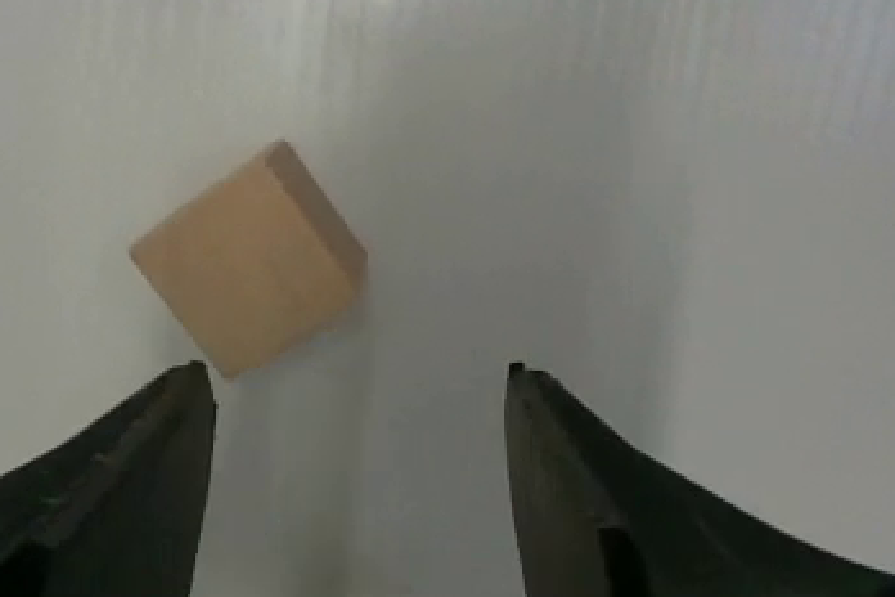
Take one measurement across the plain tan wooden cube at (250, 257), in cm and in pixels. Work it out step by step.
Physical span ≈ 3.0 cm
Opposite edges: (205, 194), (307, 336)
Span in the image = √((307 − 205)² + (336 − 194)²) = 175 px
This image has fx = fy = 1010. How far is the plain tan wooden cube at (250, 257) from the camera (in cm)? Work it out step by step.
Depth = focal length × physical span / span in the image = 1010 × 3.0 / 175 = 17.3 cm
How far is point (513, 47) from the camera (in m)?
0.192
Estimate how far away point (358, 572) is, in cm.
21.8
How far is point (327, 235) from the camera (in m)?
0.178
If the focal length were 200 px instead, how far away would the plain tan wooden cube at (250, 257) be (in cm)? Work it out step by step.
Depth = focal length × physical span / span in the image = 200 × 3.0 / 175 = 3.4 cm
